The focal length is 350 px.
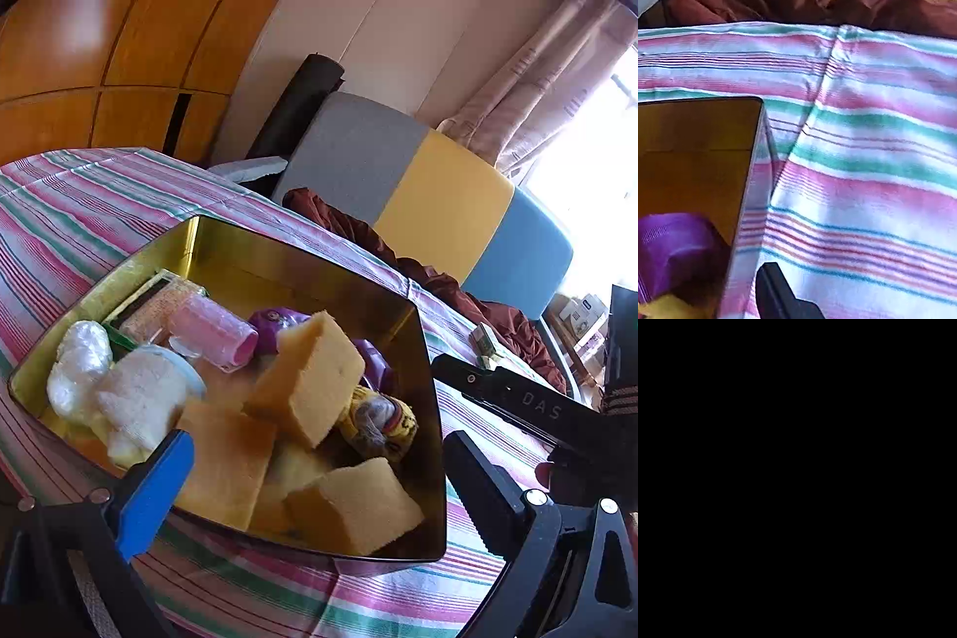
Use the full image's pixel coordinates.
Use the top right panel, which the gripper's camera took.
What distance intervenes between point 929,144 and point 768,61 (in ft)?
0.604

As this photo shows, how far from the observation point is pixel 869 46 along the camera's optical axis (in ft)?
1.144

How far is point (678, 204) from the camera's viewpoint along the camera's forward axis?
23.7 centimetres

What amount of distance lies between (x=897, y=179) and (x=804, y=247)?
0.261ft

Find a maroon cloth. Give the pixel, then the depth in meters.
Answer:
[919, 7], 0.359 meters

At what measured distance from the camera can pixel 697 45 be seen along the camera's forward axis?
398 mm

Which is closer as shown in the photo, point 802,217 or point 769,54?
point 802,217

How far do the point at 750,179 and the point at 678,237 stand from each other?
0.171ft

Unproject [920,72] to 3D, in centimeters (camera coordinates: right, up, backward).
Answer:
(12.1, 8.0, -31.2)

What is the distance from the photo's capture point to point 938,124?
0.877 feet

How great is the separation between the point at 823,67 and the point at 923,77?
97 mm

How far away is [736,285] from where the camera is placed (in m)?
0.153

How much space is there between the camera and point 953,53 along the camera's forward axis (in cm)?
33.3

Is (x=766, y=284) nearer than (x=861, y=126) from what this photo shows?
Yes

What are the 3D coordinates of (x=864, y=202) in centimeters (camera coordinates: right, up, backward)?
(4.5, -2.7, -22.5)

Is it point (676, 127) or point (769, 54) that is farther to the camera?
point (769, 54)

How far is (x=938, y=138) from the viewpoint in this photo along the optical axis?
25.7 cm

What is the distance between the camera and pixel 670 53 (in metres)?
0.398
